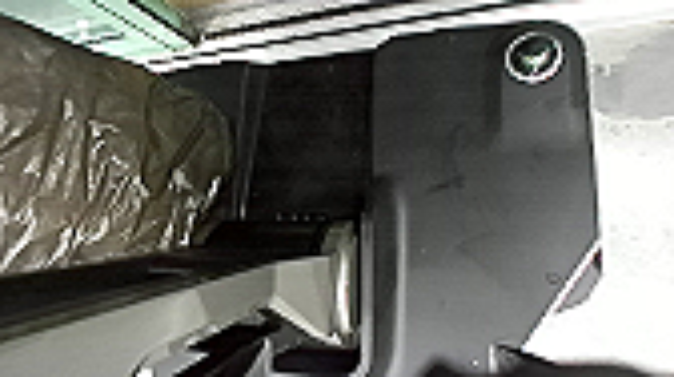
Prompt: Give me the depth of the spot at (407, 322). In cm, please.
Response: 39.1 centimeters

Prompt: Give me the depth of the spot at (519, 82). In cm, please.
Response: 39.8 centimeters

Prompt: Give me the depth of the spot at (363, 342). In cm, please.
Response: 37.2 centimeters

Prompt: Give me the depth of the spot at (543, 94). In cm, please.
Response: 39.0 centimeters

